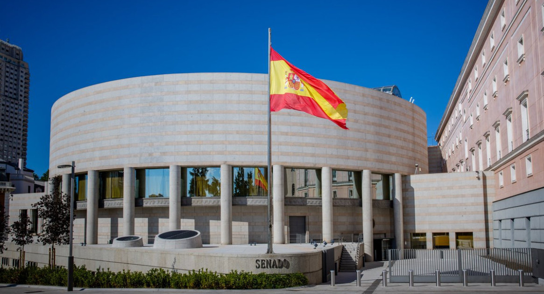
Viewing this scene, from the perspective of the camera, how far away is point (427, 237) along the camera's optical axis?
5550 cm

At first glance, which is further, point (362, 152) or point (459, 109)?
point (459, 109)

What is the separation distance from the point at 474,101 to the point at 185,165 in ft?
97.9

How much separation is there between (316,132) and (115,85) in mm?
19980

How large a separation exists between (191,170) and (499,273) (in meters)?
29.3

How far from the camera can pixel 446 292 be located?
26750 millimetres

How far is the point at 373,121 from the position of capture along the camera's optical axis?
54812 mm

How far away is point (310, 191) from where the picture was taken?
52.8 m

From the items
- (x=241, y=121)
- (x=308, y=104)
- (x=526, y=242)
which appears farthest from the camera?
(x=241, y=121)

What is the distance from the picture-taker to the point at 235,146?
4934cm

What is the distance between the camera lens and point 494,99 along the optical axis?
44.3m

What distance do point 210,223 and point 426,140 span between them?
29.6 metres

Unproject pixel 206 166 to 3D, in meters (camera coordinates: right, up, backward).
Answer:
(-6.15, -1.83, -50.31)

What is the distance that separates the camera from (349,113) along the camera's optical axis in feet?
174

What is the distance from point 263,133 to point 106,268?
18.7m

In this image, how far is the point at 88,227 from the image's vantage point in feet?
170

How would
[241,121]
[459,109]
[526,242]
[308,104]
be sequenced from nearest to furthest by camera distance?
[308,104] < [526,242] < [241,121] < [459,109]

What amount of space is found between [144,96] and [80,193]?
44.1ft

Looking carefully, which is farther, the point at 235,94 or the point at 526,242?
the point at 235,94

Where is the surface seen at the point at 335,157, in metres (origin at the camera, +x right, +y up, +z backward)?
(6.19, -0.99, -52.16)

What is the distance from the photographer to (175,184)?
49.0 metres

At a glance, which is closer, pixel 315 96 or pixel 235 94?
pixel 315 96

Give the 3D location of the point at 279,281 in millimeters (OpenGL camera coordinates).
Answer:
(419, -7080, -28469)
